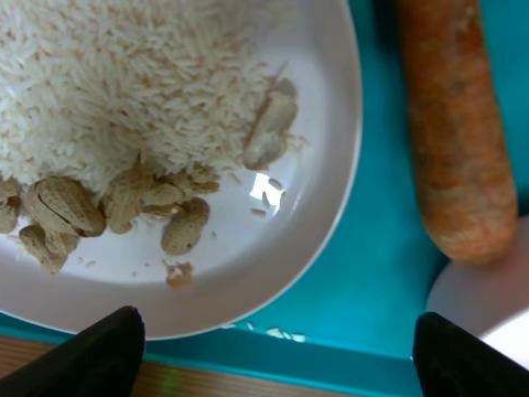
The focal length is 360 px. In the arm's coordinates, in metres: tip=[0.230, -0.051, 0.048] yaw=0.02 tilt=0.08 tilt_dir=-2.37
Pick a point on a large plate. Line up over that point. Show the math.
Large plate: at (250, 260)
Spot straight below the gripper: (285, 228)
Error right in the image ≈ -0.014 m
Error up in the image ≈ -0.018 m
Image right, in the arm's axes = (cos(yaw), sin(yaw)) = (cos(0.02), sin(0.02)) = (1.000, 0.020)
Image up, in the arm's axes = (-sin(yaw), cos(yaw)) = (-0.020, 1.000)
Move = error right × image right + error up × image up = -0.014 × (1.000, 0.020) + (-0.018) × (-0.020, 1.000) = (-0.014, -0.018) m
Goal = tip + move = (0.230, -0.051) + (-0.014, -0.018) = (0.216, -0.069) m
Length of the move = √((-0.014)² + (-0.018)²) = 0.023 m
Lined up before the move (within 0.02 m)? 0.023 ≥ 0.02, so no
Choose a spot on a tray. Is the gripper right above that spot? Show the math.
Tray: at (353, 304)
Spot straight below the gripper: (285, 228)
Error right in the image ≈ 0.032 m
Error up in the image ≈ -0.047 m
Image right, in the arm's axes = (cos(yaw), sin(yaw)) = (cos(0.02), sin(0.02)) = (1.000, 0.020)
Image up, in the arm's axes = (-sin(yaw), cos(yaw)) = (-0.020, 1.000)
Move = error right × image right + error up × image up = 0.032 × (1.000, 0.020) + (-0.047) × (-0.020, 1.000) = (0.033, -0.046) m
Goal = tip + move = (0.230, -0.051) + (0.033, -0.046) = (0.263, -0.097) m
Length of the move = √(0.033² + (-0.046)²) = 0.057 m
Lined up (within 0.02 m)? 0.057 ≥ 0.02, so no
